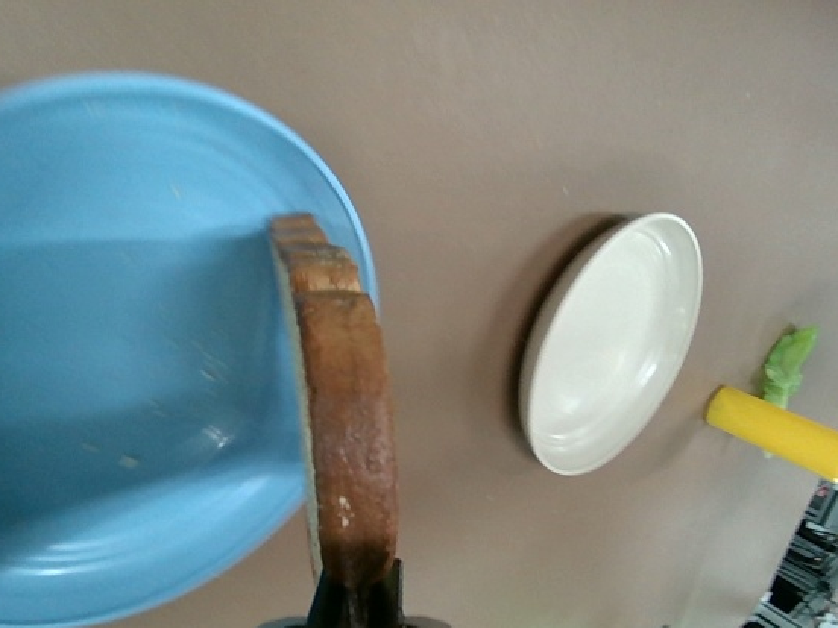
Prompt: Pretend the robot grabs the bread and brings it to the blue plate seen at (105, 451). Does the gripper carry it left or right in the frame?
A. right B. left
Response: B

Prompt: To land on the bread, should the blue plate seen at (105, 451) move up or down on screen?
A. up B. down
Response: A

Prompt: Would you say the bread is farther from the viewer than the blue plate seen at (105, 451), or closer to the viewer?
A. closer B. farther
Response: A

